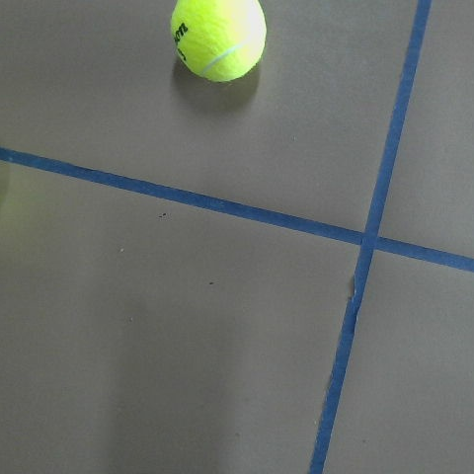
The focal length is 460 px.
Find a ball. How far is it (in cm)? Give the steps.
Location: (218, 35)
Edge pixels: (175, 40), (265, 40)
Size in the image = 265 - 175 = 90 px
Real size ~ 6.2 cm
Distance from the camera = focal length * real size / size in the image = 460 * 6.2 / 90 = 31.7 cm
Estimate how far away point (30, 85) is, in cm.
36.7
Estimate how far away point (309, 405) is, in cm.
34.6
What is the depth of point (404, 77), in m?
0.356
